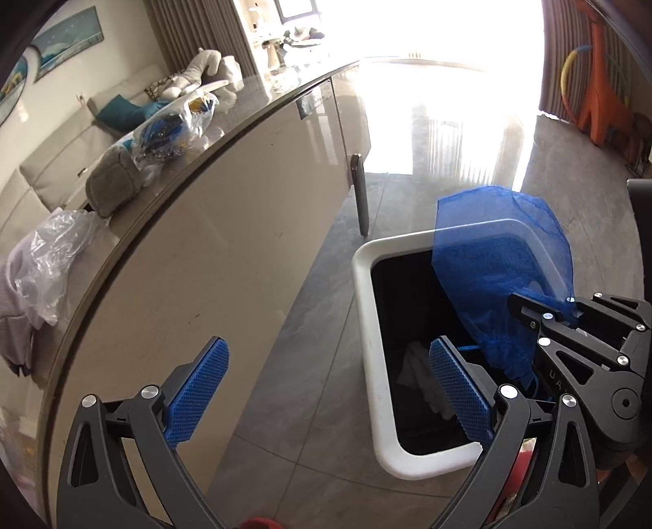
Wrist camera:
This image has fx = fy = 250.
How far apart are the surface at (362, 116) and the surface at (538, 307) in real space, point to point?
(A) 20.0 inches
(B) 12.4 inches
(A) 20.0 inches
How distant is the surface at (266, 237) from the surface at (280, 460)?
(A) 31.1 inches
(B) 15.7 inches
(B) 15.7 inches
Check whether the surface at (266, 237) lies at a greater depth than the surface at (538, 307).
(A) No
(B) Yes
(B) Yes
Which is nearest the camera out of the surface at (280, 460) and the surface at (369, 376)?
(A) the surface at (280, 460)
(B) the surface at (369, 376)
(B) the surface at (369, 376)
